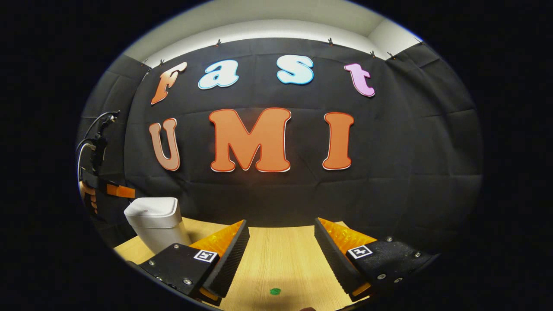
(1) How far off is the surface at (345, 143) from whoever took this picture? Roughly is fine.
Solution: Approx. 606 millimetres
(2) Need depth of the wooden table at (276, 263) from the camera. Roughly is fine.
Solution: Approx. 377 millimetres
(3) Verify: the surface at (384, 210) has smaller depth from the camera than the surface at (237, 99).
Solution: No
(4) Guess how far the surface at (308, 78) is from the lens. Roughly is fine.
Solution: Approx. 579 millimetres
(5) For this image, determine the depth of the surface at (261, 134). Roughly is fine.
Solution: Approx. 569 millimetres
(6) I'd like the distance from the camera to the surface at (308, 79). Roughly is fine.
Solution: Approx. 579 millimetres
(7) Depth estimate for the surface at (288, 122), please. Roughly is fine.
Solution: Approx. 578 millimetres
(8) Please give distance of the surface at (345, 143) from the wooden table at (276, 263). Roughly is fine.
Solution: Approx. 659 millimetres
